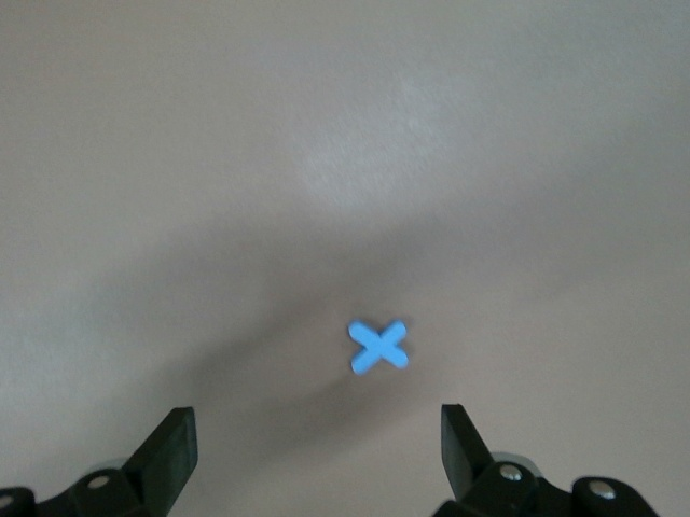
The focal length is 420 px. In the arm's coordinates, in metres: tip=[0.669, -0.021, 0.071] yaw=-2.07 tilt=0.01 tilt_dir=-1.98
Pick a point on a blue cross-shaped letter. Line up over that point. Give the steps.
Blue cross-shaped letter: at (380, 345)
Spot straight below the gripper: (325, 350)
Gap right in the image ≈ 0.031 m
Gap up in the image ≈ 0.004 m
Image right, in the arm's axes = (cos(yaw), sin(yaw)) = (cos(-2.07), sin(-2.07)) = (-0.479, -0.878)
Image up, in the arm's axes = (-sin(yaw), cos(yaw)) = (0.878, -0.479)
Move = gap right × image right + gap up × image up = 0.031 × (-0.479, -0.878) + 0.004 × (0.878, -0.479) = (-0.011, -0.029) m
Goal = tip + move = (0.669, -0.021) + (-0.011, -0.029) = (0.658, -0.050) m
Length of the move = √((-0.011)² + (-0.029)²) = 0.031 m
Lined up already (within 0.02 m)? 0.031 ≥ 0.02, so no
